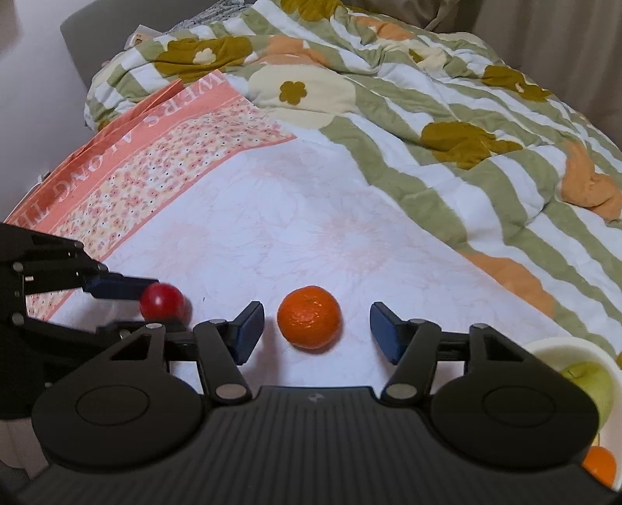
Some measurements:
Q1. If you flipped this picture across its horizontal axis, on which side of the red cherry-like fruit seen at (163, 302) would the tangerine seen at (310, 312) be: right or left?
A1. Right.

Q2. Starting at the tangerine seen at (310, 312) in the picture, which direction, left or right, leads horizontally to the red cherry-like fruit seen at (163, 302)?
A2. Left.

